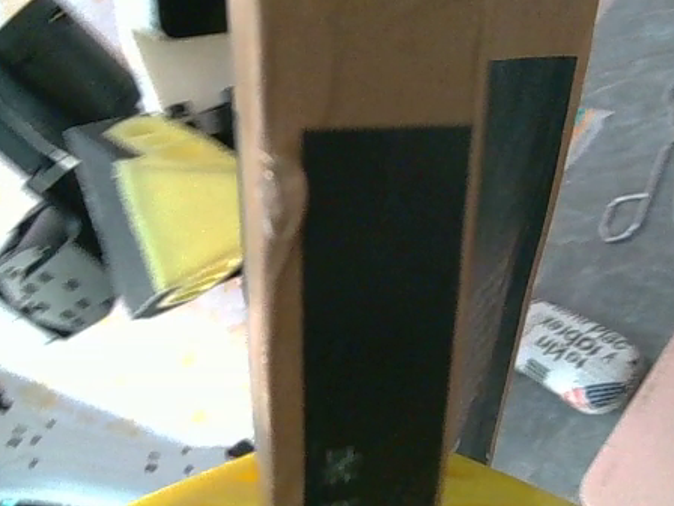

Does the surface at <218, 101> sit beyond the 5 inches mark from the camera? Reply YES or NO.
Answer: YES
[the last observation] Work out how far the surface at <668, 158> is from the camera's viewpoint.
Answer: Approx. 19.3 inches
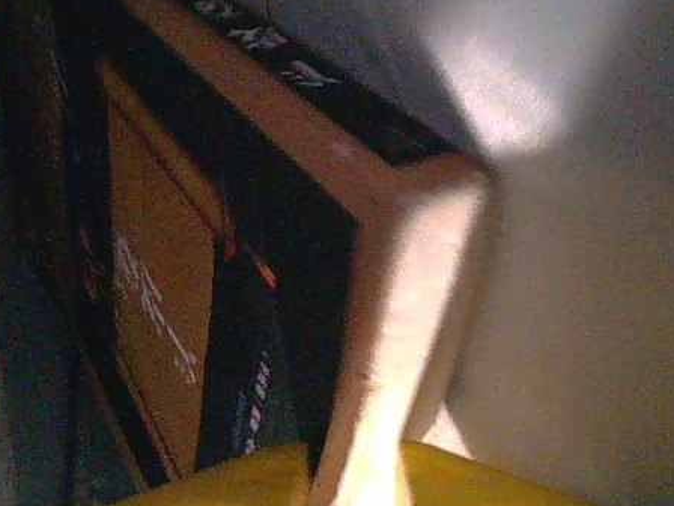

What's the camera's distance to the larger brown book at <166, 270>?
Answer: Approx. 4.9 inches
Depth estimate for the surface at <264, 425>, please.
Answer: Approx. 4.0 inches
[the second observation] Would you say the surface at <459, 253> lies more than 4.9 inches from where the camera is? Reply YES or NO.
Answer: NO
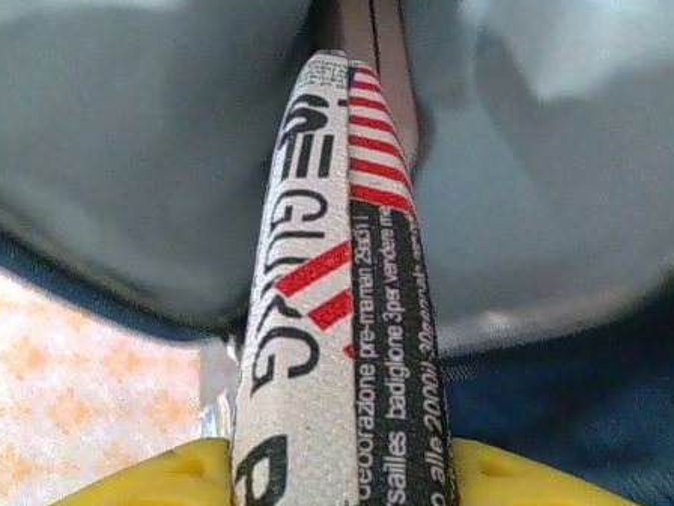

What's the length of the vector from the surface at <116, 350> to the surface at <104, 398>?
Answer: Approx. 2.7 inches
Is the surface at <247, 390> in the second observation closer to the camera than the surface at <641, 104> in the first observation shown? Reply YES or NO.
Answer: YES
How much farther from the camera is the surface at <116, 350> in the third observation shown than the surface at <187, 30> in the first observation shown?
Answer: 25.2 inches
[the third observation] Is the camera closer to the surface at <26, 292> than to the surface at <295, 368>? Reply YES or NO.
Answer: NO
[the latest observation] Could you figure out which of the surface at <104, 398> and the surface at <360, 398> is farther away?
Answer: The surface at <104, 398>
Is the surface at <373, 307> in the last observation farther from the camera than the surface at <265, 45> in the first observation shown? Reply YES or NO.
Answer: YES
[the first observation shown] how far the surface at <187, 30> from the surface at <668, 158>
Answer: Approx. 17.3 inches
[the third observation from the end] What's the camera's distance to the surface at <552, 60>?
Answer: Approx. 3.5 inches
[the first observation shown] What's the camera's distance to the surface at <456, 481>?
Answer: Approx. 3.0 inches
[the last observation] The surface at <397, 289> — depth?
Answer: Approx. 3.2 inches
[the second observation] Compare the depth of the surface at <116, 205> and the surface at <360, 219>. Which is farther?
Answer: The surface at <116, 205>
